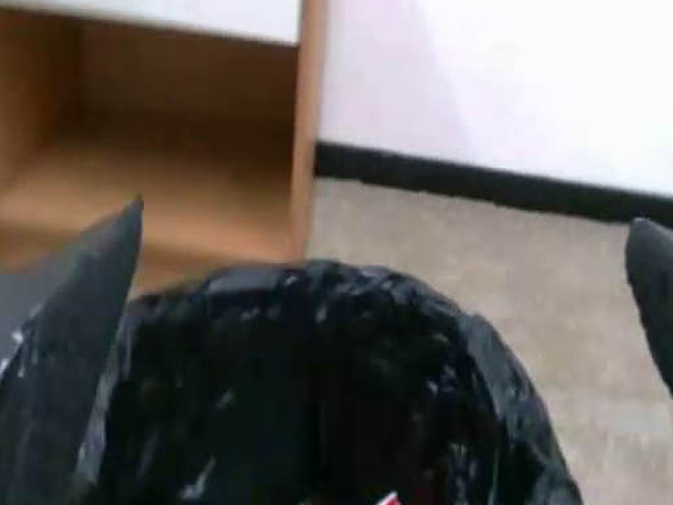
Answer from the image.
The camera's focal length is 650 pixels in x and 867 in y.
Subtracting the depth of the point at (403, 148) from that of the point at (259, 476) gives -25.0 inches.
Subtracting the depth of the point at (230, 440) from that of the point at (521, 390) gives -3.4 inches.
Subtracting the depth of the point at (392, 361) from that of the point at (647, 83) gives 24.0 inches.
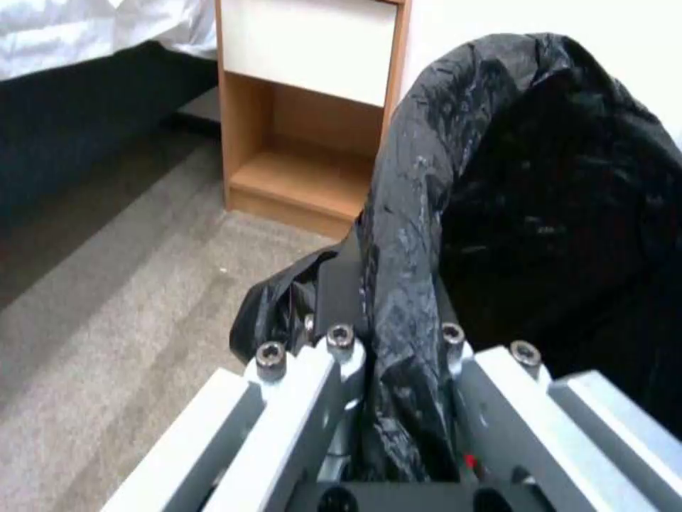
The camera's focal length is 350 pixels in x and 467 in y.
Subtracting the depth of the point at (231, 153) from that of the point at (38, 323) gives -11.0 inches.
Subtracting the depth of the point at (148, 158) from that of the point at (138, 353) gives -18.1 inches.
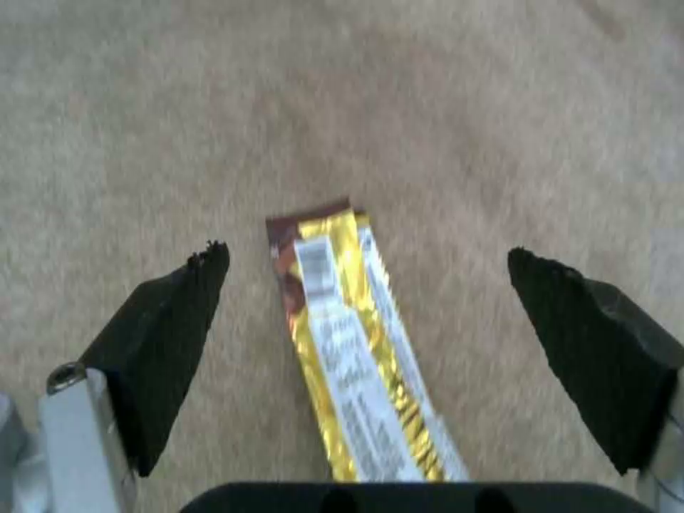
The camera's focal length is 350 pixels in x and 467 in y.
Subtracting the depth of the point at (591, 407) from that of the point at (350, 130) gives 8.7 inches.
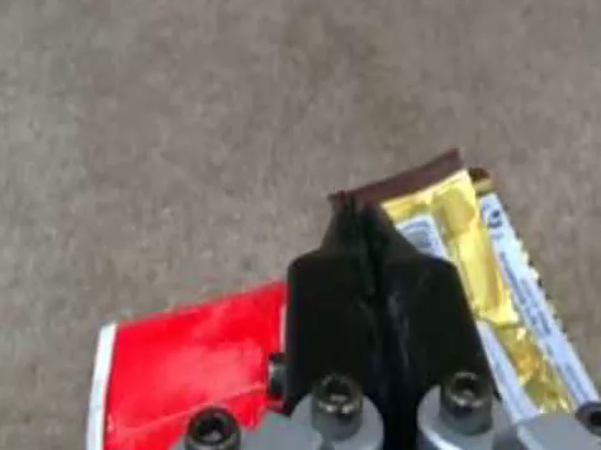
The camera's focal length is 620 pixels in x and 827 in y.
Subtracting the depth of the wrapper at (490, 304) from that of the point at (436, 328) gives -5.5 inches.
